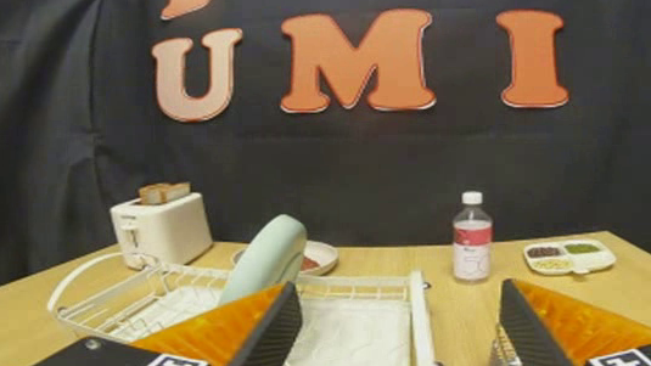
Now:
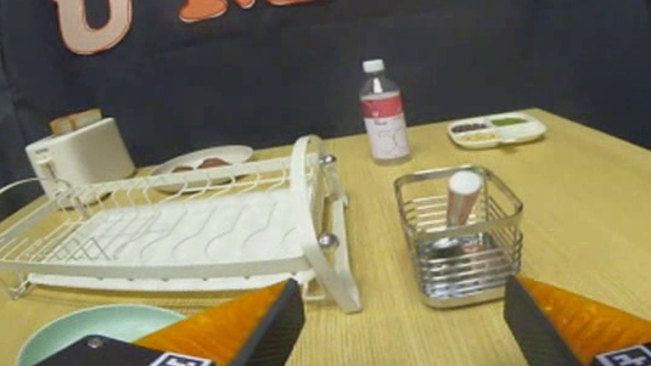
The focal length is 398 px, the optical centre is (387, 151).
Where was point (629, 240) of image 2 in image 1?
out of view
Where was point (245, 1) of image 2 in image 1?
[347, 101]
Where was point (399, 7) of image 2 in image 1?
[494, 125]
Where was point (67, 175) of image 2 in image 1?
[152, 247]
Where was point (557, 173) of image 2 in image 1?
[618, 299]
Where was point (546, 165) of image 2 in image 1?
[609, 292]
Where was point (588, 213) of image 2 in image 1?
hidden
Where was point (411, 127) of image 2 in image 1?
[492, 248]
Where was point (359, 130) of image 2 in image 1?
[441, 246]
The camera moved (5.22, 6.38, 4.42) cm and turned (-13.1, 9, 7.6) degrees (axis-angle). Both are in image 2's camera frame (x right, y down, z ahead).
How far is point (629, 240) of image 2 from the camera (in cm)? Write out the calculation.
Match in image 1: out of view, so can't triangulate
Estimated depth ≈ 30.0 cm
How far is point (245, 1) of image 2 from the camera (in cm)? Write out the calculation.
Match in image 1: (347, 101)
Lens distortion: too large to triangulate
Estimated depth ≈ 74.7 cm
